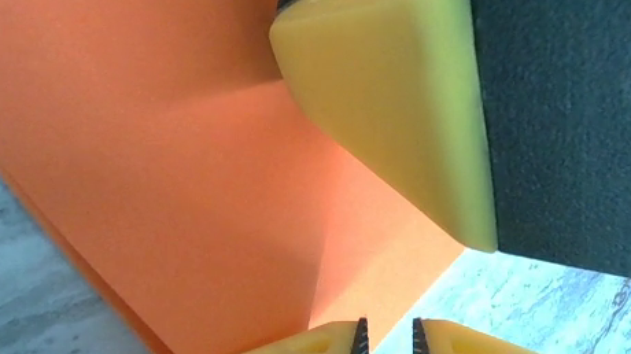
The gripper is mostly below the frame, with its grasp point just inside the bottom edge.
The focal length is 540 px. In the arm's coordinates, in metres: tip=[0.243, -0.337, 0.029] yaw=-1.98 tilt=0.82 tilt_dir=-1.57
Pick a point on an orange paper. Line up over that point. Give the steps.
Orange paper: at (143, 91)
Spot straight below the gripper: (331, 317)
Offset right in the image: about -0.033 m
Offset up in the image: about 0.044 m
Image right, in the arm's axes = (cos(yaw), sin(yaw)) = (cos(-1.98), sin(-1.98)) = (-0.398, -0.917)
Image up, in the arm's axes = (-sin(yaw), cos(yaw)) = (0.917, -0.398)
Move = offset right * image right + offset up * image up = -0.033 * (-0.398, -0.917) + 0.044 * (0.917, -0.398) = (0.053, 0.013) m
Target = tip + move = (0.243, -0.337) + (0.053, 0.013) = (0.296, -0.324) m
Length of the move = sqrt(0.053^2 + 0.013^2) = 0.055 m
Lined up before moving (within 0.02 m)? 0.055 >= 0.02, so no
